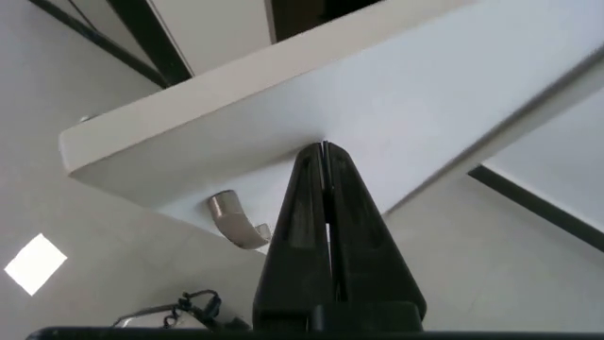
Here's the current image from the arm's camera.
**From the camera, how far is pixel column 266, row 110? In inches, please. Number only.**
5.1

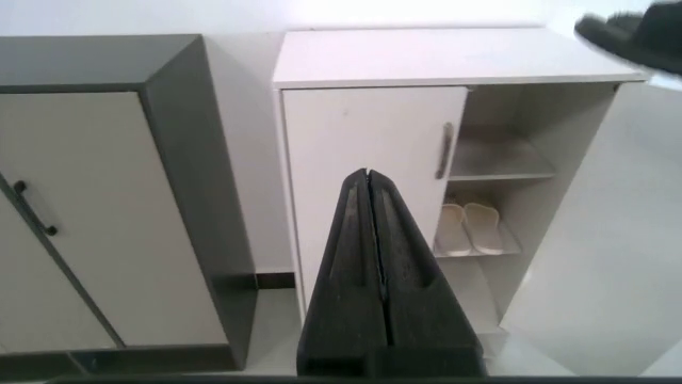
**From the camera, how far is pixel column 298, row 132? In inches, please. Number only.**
18.5

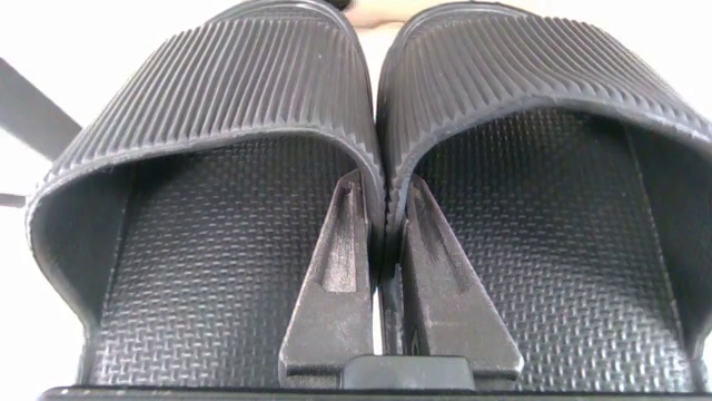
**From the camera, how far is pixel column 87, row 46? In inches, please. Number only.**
16.0

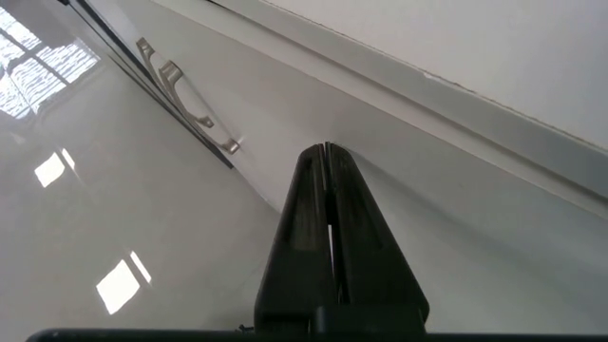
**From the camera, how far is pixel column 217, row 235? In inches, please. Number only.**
37.3

